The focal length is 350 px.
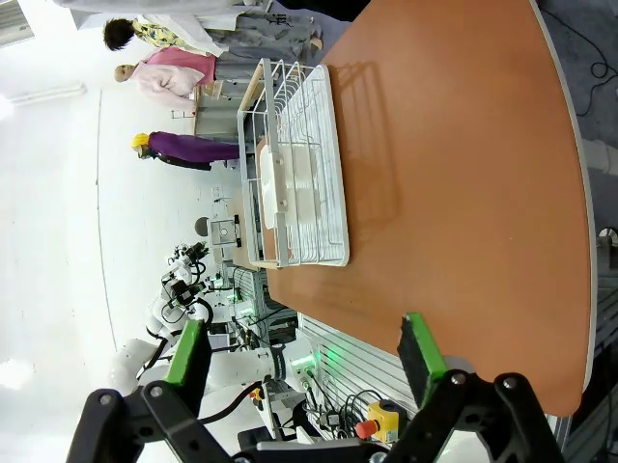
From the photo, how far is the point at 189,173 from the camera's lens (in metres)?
4.891

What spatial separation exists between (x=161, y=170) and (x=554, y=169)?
5.080 metres

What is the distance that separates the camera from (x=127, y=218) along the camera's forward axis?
4398mm

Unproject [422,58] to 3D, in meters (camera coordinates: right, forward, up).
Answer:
(0.160, 0.433, 0.255)

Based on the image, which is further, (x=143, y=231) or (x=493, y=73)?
(x=143, y=231)

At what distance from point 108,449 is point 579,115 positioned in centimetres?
162.4

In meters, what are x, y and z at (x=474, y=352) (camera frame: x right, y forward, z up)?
(0.209, 0.394, -0.145)

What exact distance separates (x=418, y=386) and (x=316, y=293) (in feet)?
2.675

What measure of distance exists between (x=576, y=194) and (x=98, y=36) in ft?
16.319

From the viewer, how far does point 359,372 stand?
2.894 feet

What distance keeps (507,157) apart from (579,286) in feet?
0.512

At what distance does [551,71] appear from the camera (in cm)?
25.3

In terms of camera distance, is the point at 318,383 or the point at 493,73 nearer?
the point at 493,73

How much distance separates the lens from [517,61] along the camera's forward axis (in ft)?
0.948

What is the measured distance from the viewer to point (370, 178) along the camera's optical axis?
612 millimetres

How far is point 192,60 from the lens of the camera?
2.500 metres

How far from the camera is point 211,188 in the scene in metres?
5.051

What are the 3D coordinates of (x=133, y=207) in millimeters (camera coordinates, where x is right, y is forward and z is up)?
(-2453, 4448, 426)

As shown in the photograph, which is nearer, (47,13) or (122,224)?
(47,13)

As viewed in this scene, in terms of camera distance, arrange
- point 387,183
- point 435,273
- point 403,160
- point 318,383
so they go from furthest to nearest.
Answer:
point 318,383, point 387,183, point 403,160, point 435,273

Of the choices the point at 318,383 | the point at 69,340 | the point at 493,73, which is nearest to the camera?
the point at 493,73

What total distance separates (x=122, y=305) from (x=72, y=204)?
1.574m

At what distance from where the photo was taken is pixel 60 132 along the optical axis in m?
3.993
